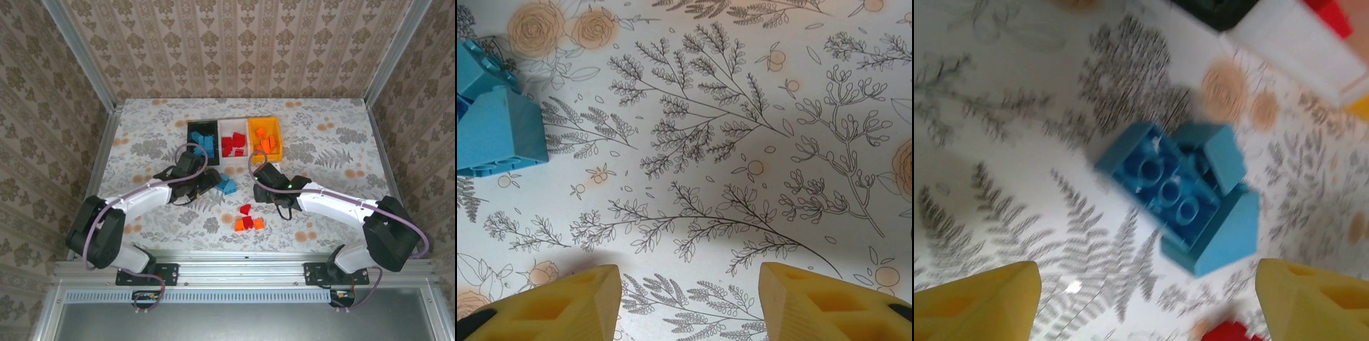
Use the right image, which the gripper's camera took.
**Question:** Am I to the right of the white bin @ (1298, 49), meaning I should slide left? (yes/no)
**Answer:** no

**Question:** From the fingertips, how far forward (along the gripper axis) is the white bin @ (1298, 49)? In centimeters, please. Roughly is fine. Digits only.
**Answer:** 9

